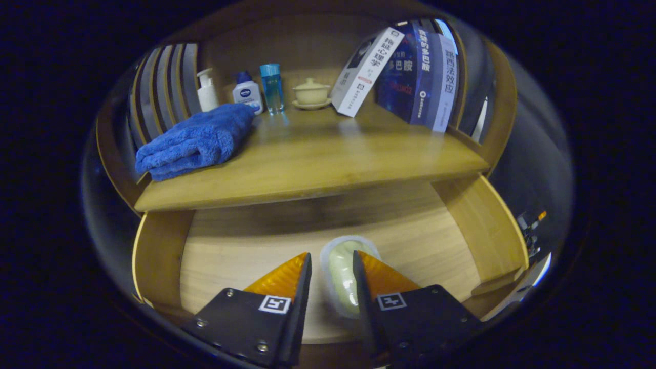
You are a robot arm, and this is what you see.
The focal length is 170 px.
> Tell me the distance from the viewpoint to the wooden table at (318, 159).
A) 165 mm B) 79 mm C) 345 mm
A
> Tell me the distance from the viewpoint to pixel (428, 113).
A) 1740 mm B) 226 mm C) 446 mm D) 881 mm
B
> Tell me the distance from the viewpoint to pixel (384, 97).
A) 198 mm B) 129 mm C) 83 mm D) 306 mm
D
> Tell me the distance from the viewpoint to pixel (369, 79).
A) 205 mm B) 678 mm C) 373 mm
A
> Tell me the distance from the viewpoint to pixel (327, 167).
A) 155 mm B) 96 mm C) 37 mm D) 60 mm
A
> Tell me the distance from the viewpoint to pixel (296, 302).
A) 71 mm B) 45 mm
A
